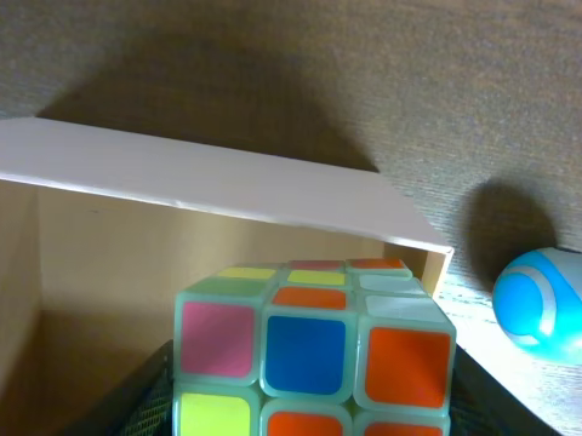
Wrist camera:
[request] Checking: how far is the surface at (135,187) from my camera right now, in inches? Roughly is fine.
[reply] Approx. 5 inches.
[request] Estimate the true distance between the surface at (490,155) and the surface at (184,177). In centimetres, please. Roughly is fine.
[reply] Approx. 16 centimetres.
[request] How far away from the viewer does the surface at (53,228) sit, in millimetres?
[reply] Approx. 220 millimetres.
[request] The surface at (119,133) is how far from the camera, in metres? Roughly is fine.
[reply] Approx. 0.20 metres.
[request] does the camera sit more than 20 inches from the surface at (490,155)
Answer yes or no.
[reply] No.
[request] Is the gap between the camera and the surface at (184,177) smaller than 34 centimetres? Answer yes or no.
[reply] Yes.
